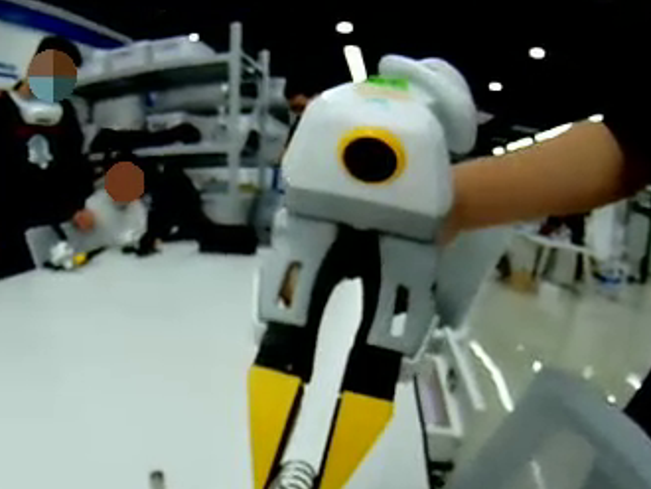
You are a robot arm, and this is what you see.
[request] Is point (x=292, y=318) at a shallower depth than point (x=204, y=282)? Yes or no?
[reply] yes
[request] From the camera, how far is point (x=109, y=448)? No need to be exact.
[reply] 0.34 meters
[request] Which one's further back, point (x=415, y=198) or point (x=24, y=237)?
[reply] point (x=24, y=237)
[request] Which one's further back, point (x=569, y=253) or point (x=168, y=440)?
[reply] point (x=569, y=253)
